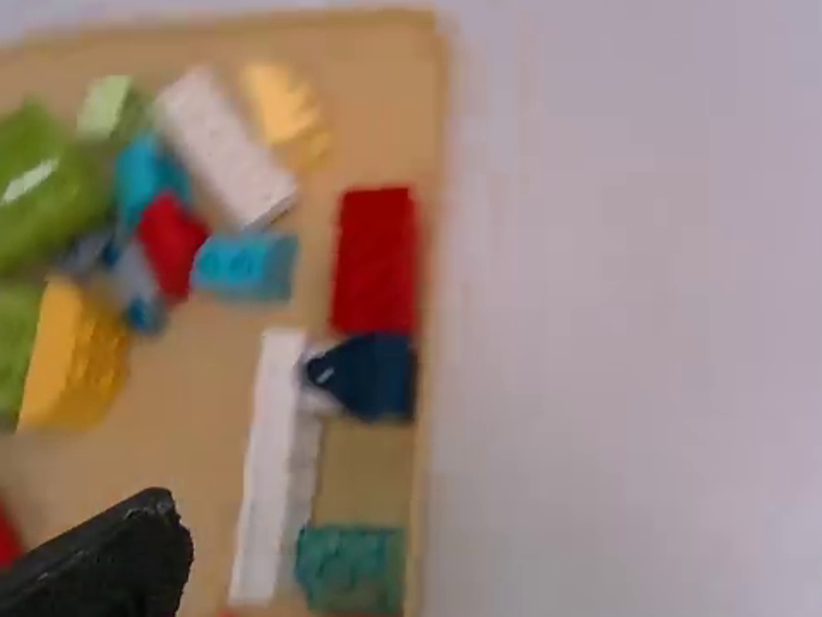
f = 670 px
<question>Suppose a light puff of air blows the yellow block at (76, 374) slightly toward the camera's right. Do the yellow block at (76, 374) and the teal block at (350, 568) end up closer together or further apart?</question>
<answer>Closer together.</answer>
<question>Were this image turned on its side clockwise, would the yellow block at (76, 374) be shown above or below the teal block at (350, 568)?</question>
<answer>Above.</answer>
